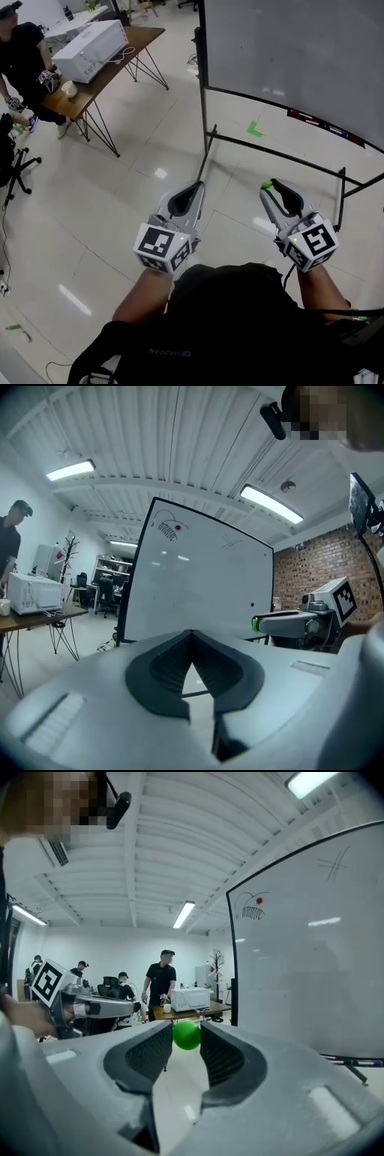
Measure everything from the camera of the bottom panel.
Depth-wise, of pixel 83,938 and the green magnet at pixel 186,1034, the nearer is the green magnet at pixel 186,1034.
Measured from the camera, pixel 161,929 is 356 cm away.
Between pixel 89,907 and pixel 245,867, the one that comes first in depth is pixel 245,867.
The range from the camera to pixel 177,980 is 350 cm.
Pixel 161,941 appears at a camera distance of 350 cm.
